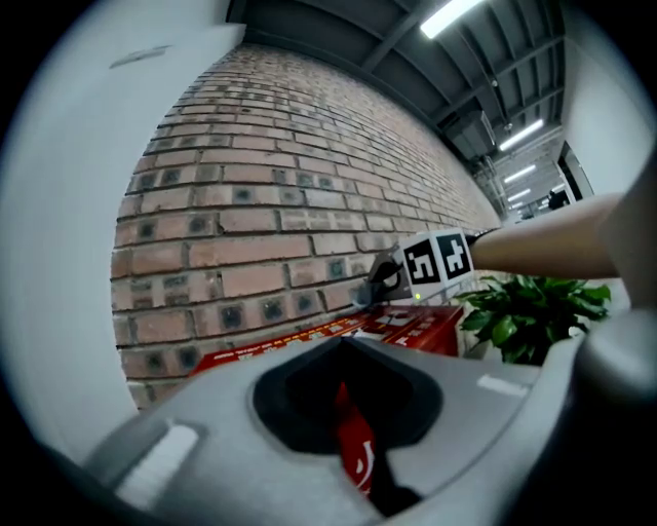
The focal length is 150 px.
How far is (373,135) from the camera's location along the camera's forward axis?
0.628 meters

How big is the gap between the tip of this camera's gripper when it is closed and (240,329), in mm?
216

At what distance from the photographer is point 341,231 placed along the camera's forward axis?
14.96 inches

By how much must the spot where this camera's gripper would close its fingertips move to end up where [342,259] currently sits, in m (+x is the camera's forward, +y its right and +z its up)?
(0.251, 0.010, 0.057)

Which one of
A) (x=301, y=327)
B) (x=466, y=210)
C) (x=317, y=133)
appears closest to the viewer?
(x=301, y=327)

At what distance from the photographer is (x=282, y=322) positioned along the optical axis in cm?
26.7

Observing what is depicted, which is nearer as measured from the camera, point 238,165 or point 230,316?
point 230,316

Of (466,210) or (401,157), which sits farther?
(466,210)

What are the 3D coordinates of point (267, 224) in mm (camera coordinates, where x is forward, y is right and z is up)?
(297, -137, 74)

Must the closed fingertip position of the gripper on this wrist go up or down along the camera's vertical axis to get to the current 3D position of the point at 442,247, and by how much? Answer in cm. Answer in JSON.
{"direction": "up", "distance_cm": 6.9}

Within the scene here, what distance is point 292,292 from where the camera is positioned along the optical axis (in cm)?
28.9

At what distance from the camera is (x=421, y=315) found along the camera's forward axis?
0.209 m

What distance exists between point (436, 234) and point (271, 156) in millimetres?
408

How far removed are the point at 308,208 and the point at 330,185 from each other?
10.9 centimetres

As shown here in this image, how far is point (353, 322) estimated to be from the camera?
0.261 metres

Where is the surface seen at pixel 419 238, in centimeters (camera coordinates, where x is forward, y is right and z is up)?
(17.0, 10.1, 2.6)

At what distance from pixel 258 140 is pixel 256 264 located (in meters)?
0.344

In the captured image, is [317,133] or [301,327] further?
[317,133]

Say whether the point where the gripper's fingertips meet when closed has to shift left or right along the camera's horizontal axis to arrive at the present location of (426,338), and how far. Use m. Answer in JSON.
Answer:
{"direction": "right", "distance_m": 0.090}

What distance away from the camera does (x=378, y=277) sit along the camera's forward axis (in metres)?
0.304

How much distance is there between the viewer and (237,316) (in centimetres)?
23.3

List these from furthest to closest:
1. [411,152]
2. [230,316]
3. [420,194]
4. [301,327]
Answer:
[411,152]
[420,194]
[301,327]
[230,316]

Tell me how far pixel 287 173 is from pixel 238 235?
20.2cm

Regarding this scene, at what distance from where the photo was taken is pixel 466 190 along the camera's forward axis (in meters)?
1.480

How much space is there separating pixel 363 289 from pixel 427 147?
5.175 ft

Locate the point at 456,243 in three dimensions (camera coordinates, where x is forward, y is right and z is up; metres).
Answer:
(0.158, 0.145, 0.020)

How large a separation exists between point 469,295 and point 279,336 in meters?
0.660
